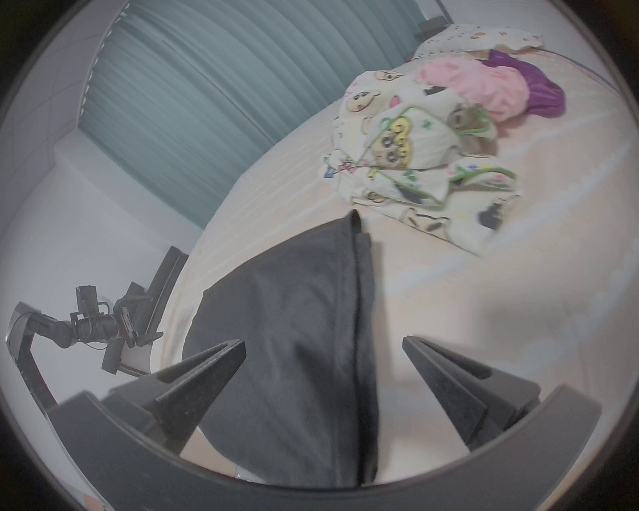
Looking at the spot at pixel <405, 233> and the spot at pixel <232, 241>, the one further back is the spot at pixel <232, 241>.
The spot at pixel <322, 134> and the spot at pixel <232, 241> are 16.3 inches apart.
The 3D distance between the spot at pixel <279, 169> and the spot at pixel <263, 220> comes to 10.7 inches.
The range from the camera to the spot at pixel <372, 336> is 4.2 inches.
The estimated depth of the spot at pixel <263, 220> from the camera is 13.5 inches.
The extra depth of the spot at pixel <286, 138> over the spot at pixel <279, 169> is 16.9 inches.
